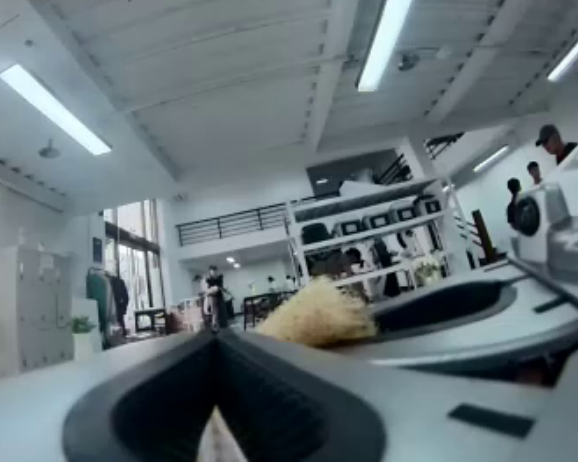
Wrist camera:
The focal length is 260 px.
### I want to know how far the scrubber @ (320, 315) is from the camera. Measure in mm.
111 millimeters.

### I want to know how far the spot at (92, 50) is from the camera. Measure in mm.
1228 millimeters.

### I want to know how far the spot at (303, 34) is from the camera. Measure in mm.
1810 millimeters.

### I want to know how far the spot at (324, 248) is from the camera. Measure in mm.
2877 millimeters.

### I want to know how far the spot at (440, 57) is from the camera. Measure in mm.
2064 millimeters.

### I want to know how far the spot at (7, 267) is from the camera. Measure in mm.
1705 millimeters.

